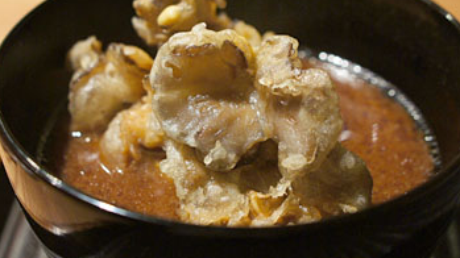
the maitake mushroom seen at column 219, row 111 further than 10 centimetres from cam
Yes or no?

Yes.

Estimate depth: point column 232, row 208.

Approximately 24.9 centimetres.

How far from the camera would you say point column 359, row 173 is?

Approximately 25.0 centimetres.

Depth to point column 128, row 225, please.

Approximately 22.6 centimetres.

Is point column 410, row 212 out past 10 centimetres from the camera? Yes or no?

Yes.

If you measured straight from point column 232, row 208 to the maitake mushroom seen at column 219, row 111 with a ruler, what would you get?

Approximately 2.4 centimetres.

